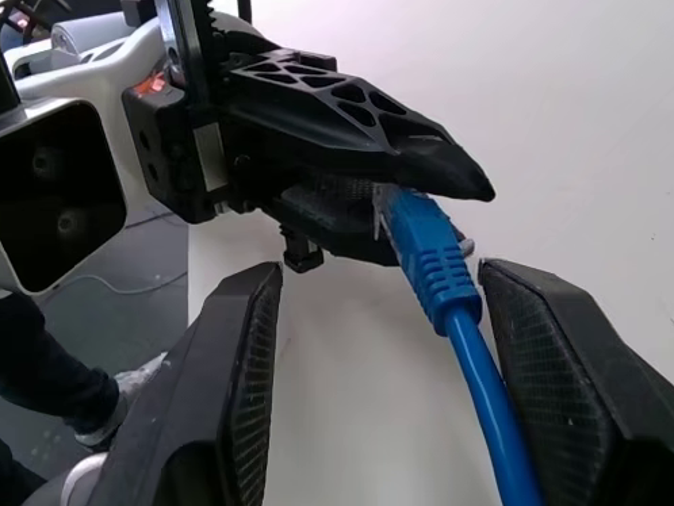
**closer to camera: the point at <379, 123> or the point at <96, 68>? Format: JSON**
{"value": "point at <379, 123>"}

**Depth of the point at <451, 334> from the viewer in cm? Format: JSON**
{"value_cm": 9.8}

**Please report the distance between the lens and the point at <432, 445>. (in cm) Format: JSON**
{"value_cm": 16.8}

**Of the point at <318, 223> and the point at <509, 432>, is the latter farther from the camera? Format: JSON**
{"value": false}

**Say whether the point at <199, 148> is located less than 8 cm from the camera that shot this. Format: JSON**
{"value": false}

**How far is the point at <379, 123> away from the point at <432, 445> in cm? Format: JSON**
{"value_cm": 10.3}

